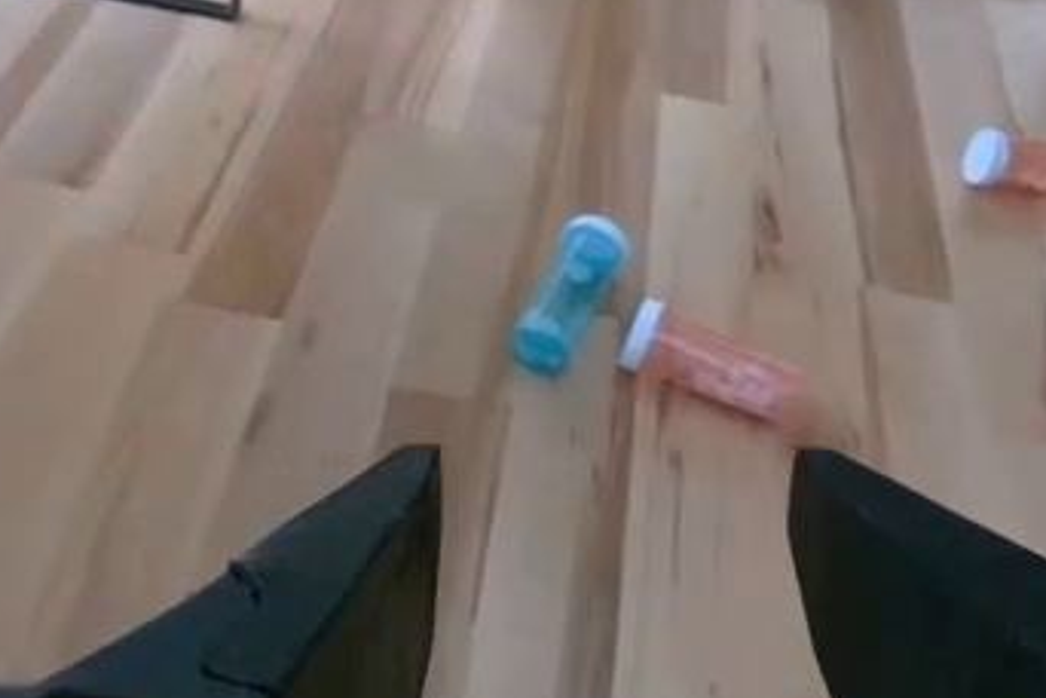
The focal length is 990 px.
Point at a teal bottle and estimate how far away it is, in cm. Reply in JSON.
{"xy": [564, 292], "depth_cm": 37.1}
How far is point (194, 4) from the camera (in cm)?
46.5
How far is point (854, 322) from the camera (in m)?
0.402
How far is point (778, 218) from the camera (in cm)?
43.4
